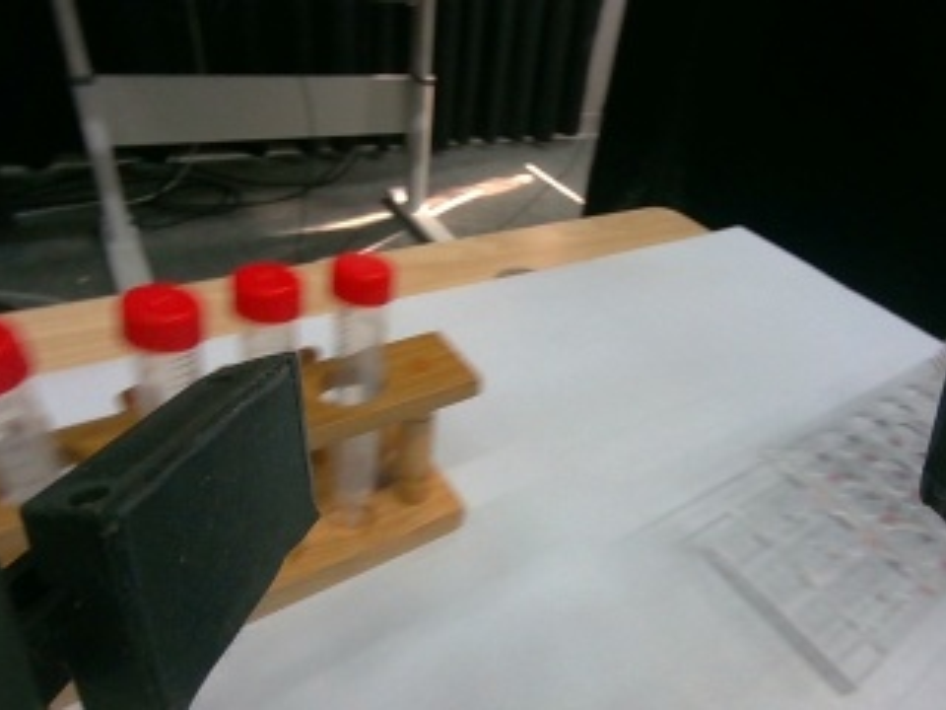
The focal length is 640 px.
For moving the red screw cap @ (362,270) to the wooden tube rack @ (415,513), state the direction in the image: up or down. Answer: Down
Is the red screw cap @ (362,270) broader than 7 mm? Answer: Yep
